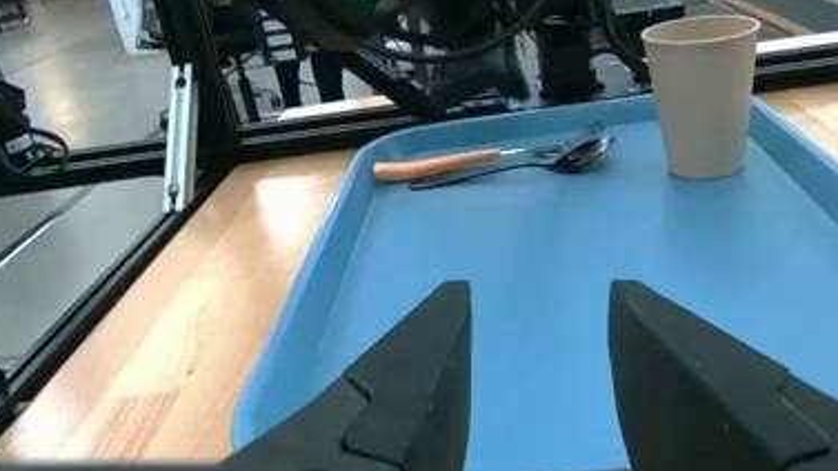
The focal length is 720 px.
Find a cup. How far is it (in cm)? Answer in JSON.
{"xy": [701, 49], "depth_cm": 47.6}
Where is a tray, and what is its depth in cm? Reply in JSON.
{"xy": [772, 247], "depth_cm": 42.2}
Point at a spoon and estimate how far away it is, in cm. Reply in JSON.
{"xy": [567, 163], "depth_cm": 57.6}
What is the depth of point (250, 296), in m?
0.47
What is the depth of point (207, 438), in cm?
34.6
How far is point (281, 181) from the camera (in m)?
0.66
